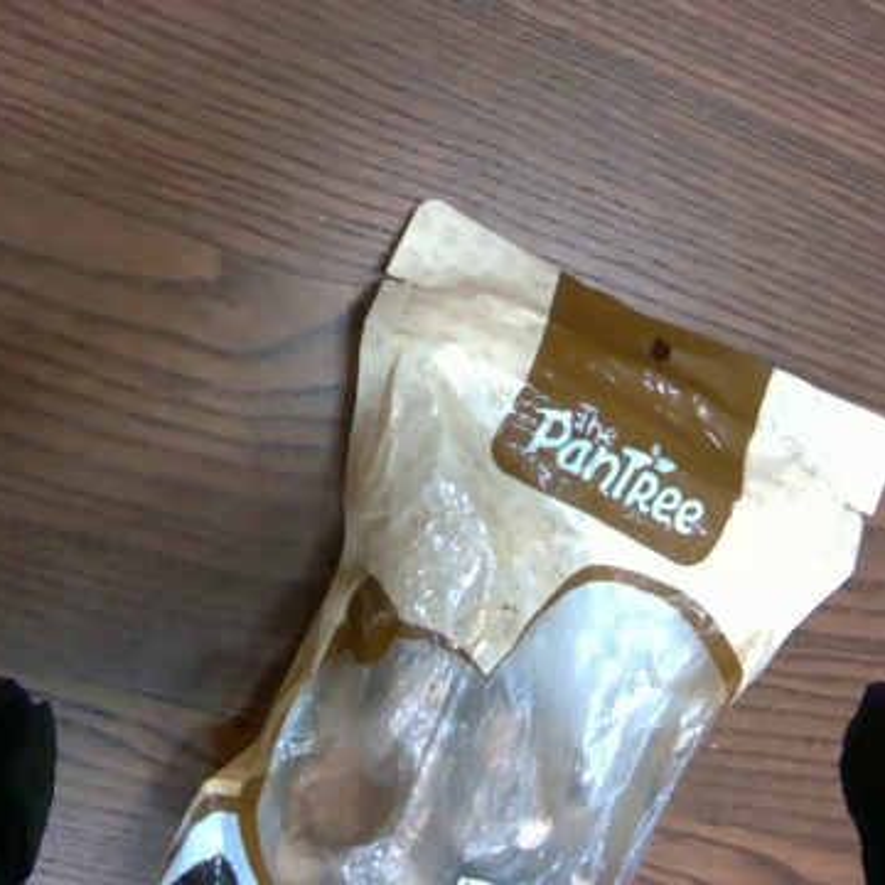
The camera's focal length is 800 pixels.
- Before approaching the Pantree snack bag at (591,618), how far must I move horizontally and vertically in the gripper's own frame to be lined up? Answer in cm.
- right: 4.6 centimeters / down: 6.2 centimeters
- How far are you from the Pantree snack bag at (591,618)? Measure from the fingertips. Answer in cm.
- 12.6 centimeters
